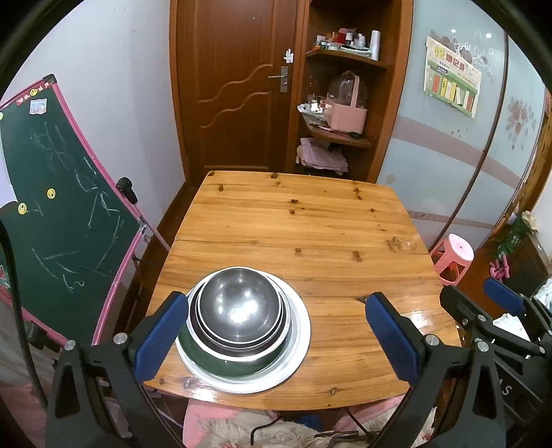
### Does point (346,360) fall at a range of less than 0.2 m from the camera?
No

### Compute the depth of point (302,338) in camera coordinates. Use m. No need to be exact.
Point (302,338) sits about 0.31 m away.

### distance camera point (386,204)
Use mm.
Its depth is about 614 mm.

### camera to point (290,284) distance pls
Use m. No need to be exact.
Somewhere near 0.41 m.

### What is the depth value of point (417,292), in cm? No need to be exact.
It's roughly 39 cm from the lens.

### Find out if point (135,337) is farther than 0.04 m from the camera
Yes

